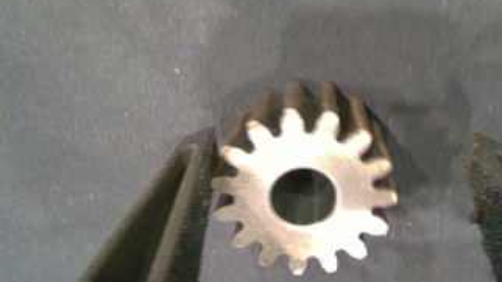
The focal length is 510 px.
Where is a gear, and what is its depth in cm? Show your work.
Pixel: (304, 201)
Endpoints: (295, 85), (310, 257)
Span in pixels = sqrt((310 - 295)^2 + (257 - 85)^2) = 173 px
Real span: about 4.2 cm
Depth = focal length * real span / span in pixels = 510 * 4.2 / 173 = 12.4 cm
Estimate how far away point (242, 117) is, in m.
0.13
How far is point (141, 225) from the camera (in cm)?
9.3
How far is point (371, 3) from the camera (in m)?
0.12
